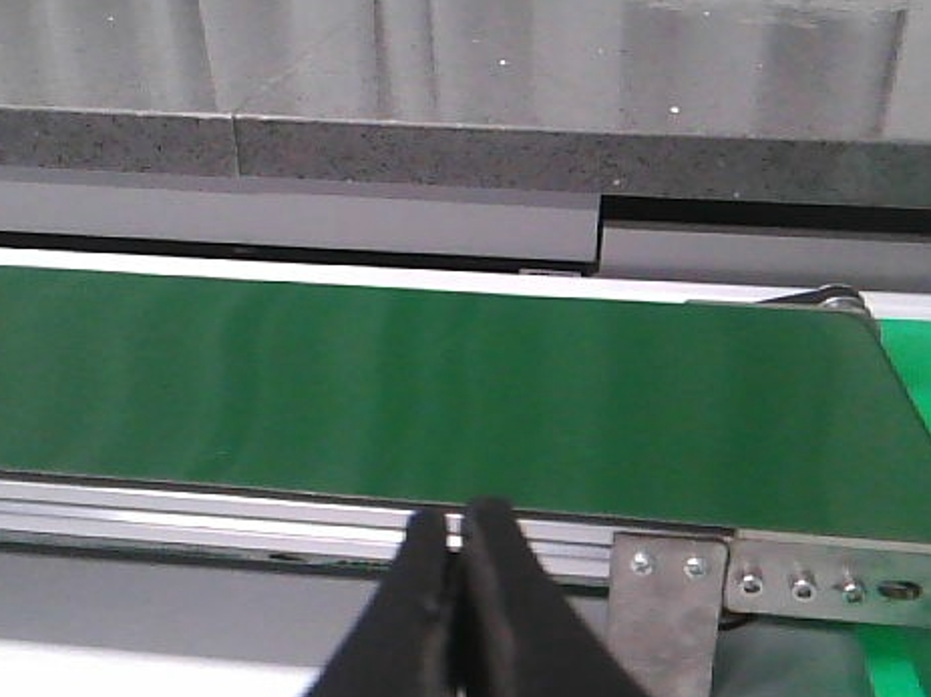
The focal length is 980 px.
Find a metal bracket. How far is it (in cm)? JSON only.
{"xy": [664, 575], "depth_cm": 29.0}
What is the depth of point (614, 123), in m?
0.573
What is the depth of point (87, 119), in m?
0.592
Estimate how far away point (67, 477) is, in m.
0.315
